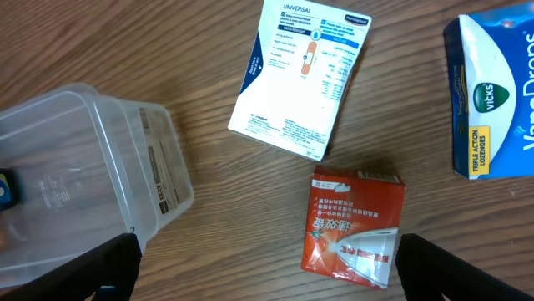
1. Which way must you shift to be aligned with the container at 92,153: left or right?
Left
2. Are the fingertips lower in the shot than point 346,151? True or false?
True
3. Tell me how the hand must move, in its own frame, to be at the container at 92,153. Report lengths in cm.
Left by 20.3 cm, down by 6.4 cm, forward by 21.1 cm
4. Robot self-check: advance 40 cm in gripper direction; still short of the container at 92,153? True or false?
False
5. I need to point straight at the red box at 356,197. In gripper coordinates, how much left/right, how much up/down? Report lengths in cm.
Right by 7.2 cm, down by 5.1 cm
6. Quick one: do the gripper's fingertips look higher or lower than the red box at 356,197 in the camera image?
Lower
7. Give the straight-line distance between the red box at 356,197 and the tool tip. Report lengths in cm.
13.8 cm
